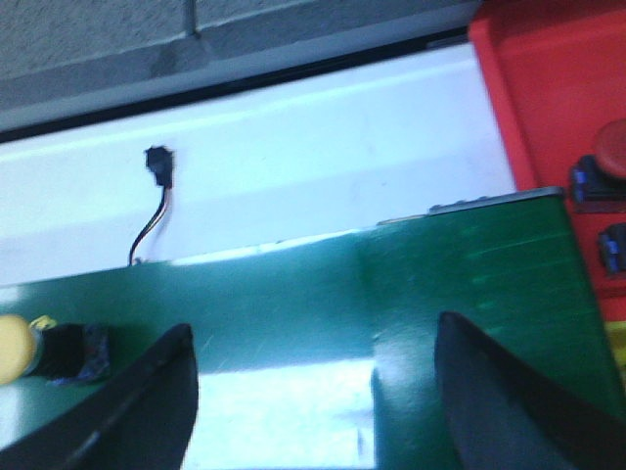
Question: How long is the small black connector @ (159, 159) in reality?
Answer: close to 34 millimeters

